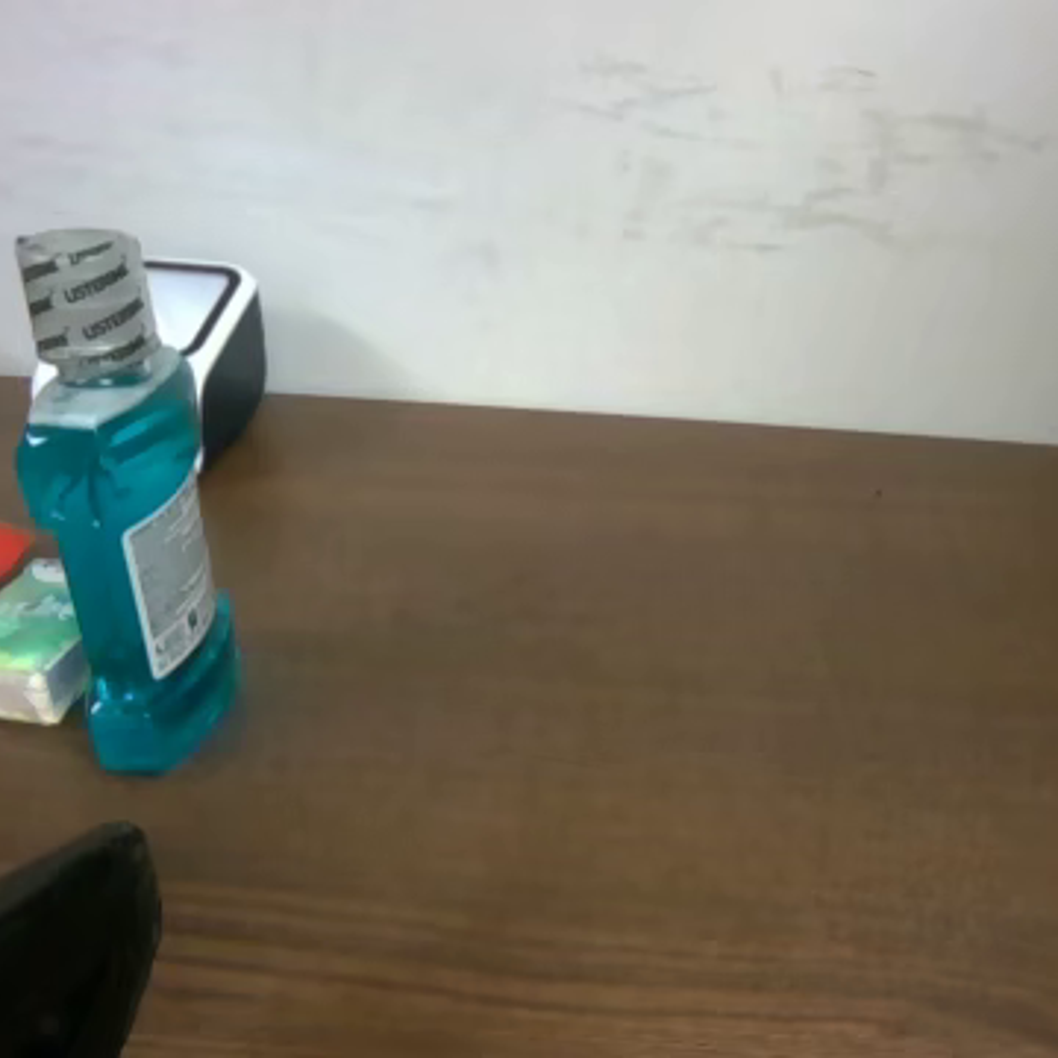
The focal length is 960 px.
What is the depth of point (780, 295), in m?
0.597
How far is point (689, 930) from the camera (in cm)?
28.8
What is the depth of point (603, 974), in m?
0.273
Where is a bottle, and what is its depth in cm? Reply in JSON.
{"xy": [110, 439], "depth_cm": 27.1}
